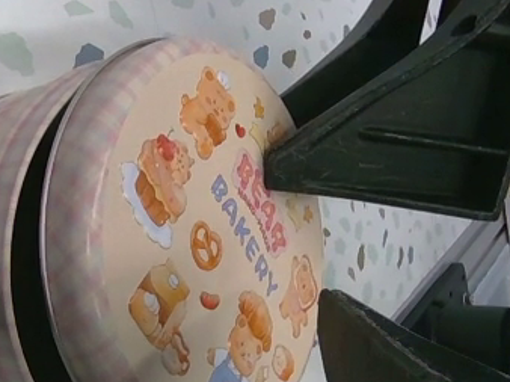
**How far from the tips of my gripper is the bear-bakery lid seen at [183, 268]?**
1.9 cm

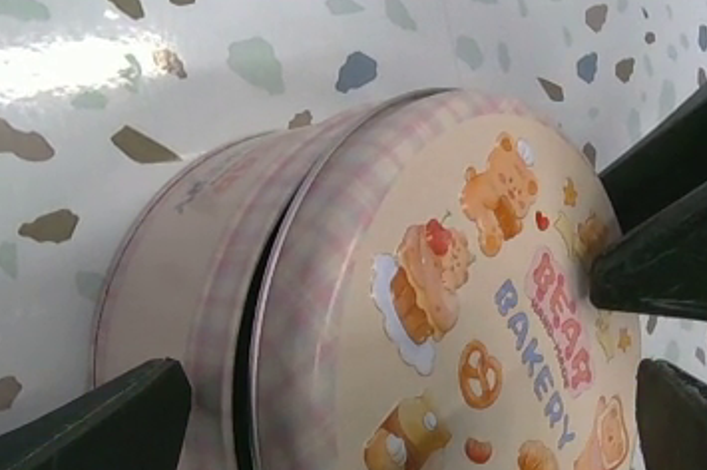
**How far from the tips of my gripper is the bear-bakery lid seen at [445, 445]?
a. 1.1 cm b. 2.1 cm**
b.

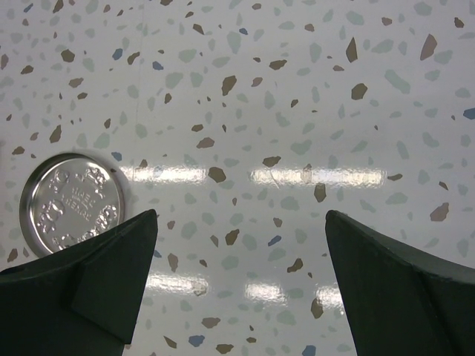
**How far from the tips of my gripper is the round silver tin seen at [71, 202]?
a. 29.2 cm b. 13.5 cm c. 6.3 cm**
a.

